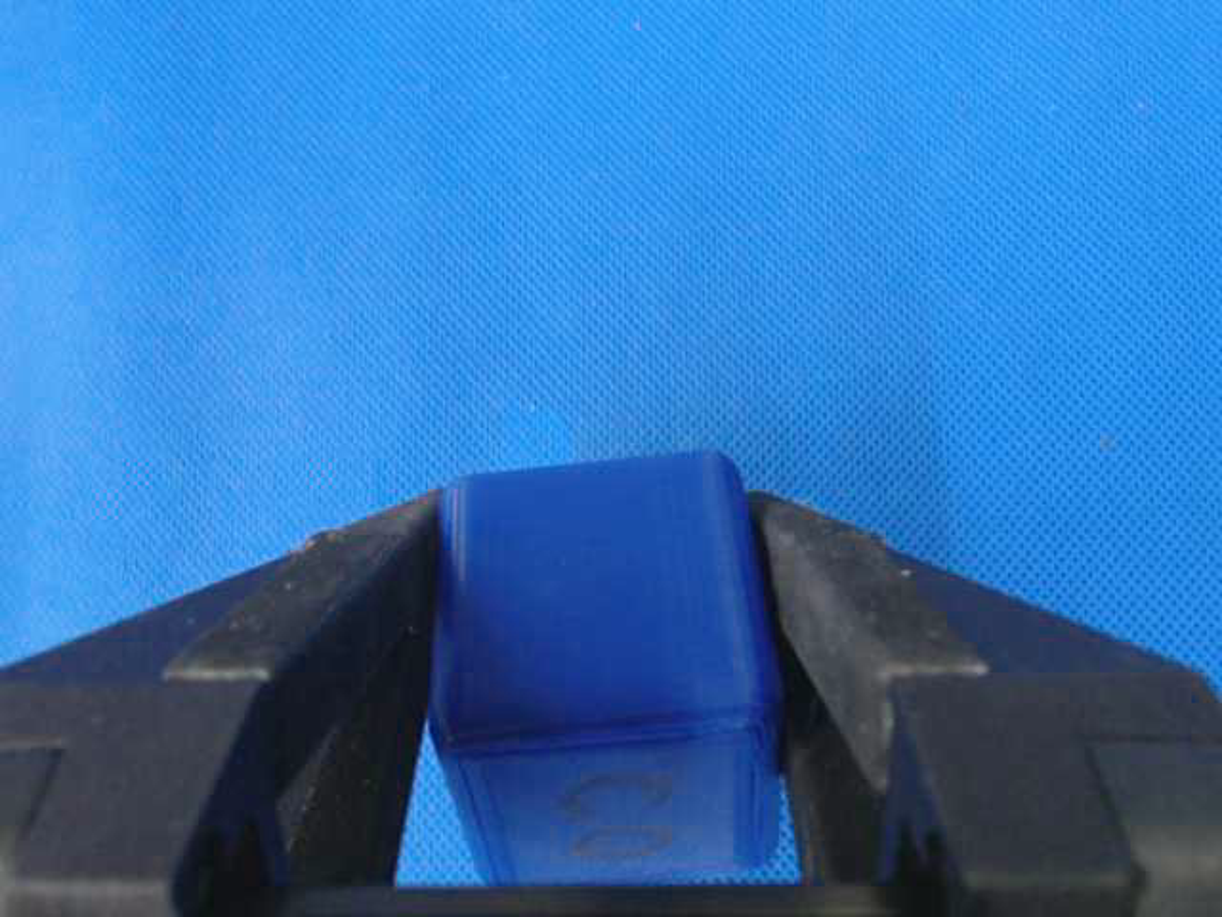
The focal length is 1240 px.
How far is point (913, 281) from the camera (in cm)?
21.1
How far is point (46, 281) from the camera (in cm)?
23.0
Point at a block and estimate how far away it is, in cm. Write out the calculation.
Position in the image: (602, 619)
Endpoints: (435, 672), (777, 665)
Size in pixels = √((777 - 435)² + (672 - 665)²) = 342 px
Actual size ≈ 3.6 cm
Distance = focal length · actual size / size in pixels = 1240 · 3.6 / 342 = 13.1 cm
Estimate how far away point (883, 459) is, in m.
0.205
